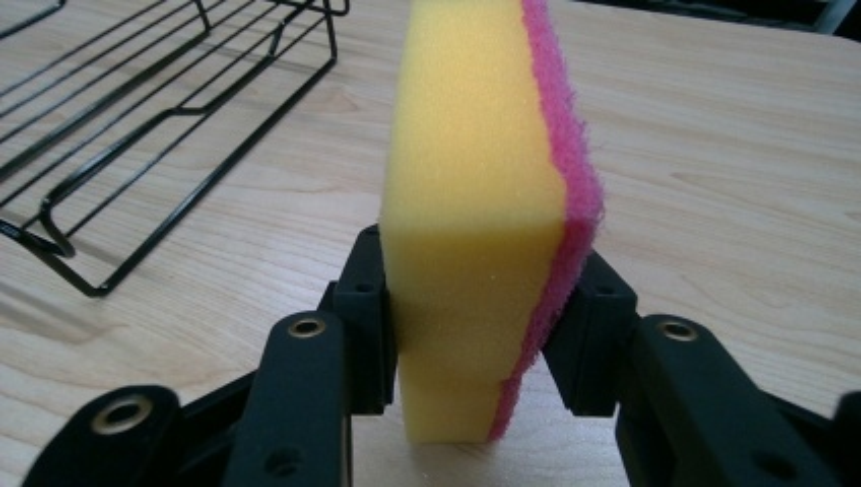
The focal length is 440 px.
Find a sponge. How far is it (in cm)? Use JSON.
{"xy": [492, 212], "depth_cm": 6.2}
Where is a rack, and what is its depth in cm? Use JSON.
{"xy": [169, 90], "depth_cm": 27.4}
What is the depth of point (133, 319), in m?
0.177
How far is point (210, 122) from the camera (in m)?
0.253
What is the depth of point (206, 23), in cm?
31.1
